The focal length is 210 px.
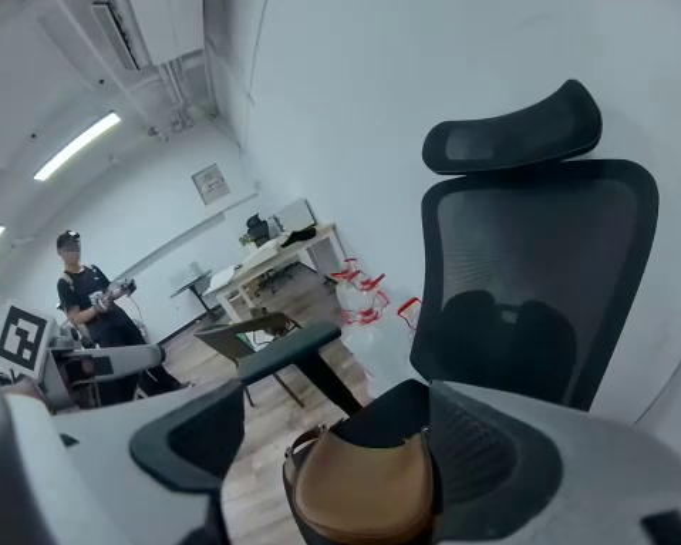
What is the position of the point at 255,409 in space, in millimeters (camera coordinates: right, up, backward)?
(-565, -913, -1223)

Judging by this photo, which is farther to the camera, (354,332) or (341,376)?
(341,376)

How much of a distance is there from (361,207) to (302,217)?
0.859 meters

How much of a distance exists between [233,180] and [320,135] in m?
2.944

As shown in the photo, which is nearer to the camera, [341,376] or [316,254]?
[341,376]

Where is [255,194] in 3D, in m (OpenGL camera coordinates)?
(-1.484, 1.379, -3.486)

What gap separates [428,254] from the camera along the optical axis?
57.2 centimetres

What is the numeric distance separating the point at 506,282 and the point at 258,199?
384.0 cm

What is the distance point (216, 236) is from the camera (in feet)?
10.835

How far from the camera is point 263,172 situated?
2.538 m

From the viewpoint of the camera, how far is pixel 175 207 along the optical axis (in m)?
2.911

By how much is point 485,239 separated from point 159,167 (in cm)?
428.9

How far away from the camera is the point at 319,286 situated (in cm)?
265.3

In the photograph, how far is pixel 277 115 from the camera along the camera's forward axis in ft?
4.417

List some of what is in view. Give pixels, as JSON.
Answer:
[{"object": "bag", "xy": [364, 485]}, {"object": "person", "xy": [88, 300]}]

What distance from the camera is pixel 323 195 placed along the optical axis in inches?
56.54

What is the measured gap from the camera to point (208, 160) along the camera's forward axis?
3.028 meters

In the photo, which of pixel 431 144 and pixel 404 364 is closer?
pixel 431 144
